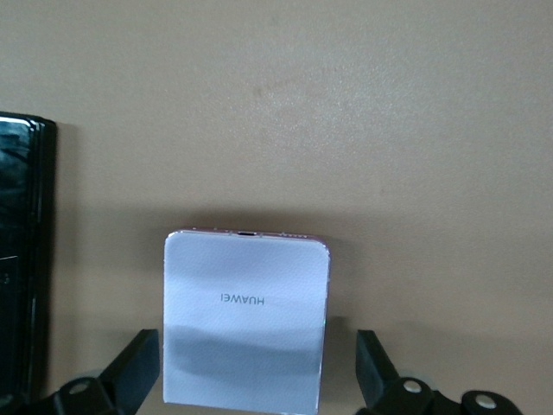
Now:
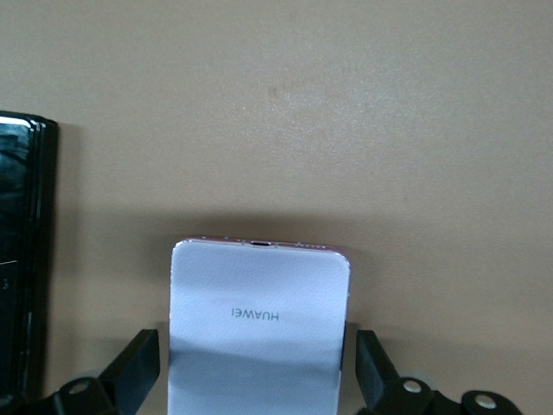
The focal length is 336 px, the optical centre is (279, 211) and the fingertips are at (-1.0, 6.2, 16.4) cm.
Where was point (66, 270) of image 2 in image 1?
[66, 263]
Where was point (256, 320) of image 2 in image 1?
[243, 304]
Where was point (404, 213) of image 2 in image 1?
[382, 204]
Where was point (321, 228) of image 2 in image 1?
[304, 219]
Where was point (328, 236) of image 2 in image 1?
[311, 226]
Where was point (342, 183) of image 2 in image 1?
[323, 177]
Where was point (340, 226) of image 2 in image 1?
[322, 217]
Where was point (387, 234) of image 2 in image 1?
[367, 225]
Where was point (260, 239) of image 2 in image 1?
[247, 230]
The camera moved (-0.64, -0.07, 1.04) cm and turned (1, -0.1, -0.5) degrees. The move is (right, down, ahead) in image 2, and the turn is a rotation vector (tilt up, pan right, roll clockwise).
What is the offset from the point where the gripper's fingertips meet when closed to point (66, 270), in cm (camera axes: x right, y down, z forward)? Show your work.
Same point in image 1: (66, 263)
Lens distortion: small
With the camera's turn undone = (66, 263) rotated by (-1, 0.1, 0.5) degrees = (66, 267)
Parallax in y = 267 − 270 = -3 px, too small to triangulate
Depth ≈ 15.3 cm
Right of the camera = (x − centre x) × depth ÷ focal length = (66 − 279) × 15.3 ÷ 336 = -9.7 cm
Down from the camera = (y − centre y) × depth ÷ focal length = (270 − 211) × 15.3 ÷ 336 = 2.7 cm
Offset = (right, down, depth) − fingertips = (-9.7, 2.7, 15.3) − (-1.0, 6.2, 16.4) = (-8.7, -3.5, -1.1) cm
Between the fingers? no
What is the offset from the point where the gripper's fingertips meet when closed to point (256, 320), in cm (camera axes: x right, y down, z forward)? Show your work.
Same point in image 1: (243, 304)
Lens distortion: small
With the camera's turn undone = (243, 304) rotated by (-1, 0.1, 0.5) degrees = (243, 310)
Parallax in x = 243 − 256 = -13 px
Pixels from centre = 243 − 279 = -36 px
Depth = (focal length × move right − pixels from centre × move ahead) ÷ parallax = (336 × (-0.64) − (-36) × 1.04) ÷ (-13) = (-215.04 − (-37.44)) ÷ (-13) = -177.6 ÷ (-13) = 13.7 cm
Right of the camera = (x − centre x) × depth ÷ focal length = (256 − 279) × 13.7 ÷ 336 = -0.9 cm
Down from the camera = (y − centre y) × depth ÷ focal length = (320 − 211) × 13.7 ÷ 336 = 4.4 cm
Offset = (right, down, depth) − fingertips = (-0.9, 4.4, 13.7) − (-1.0, 6.2, 16.4) = (0.1, -1.8, -2.7) cm
Between the fingers? no
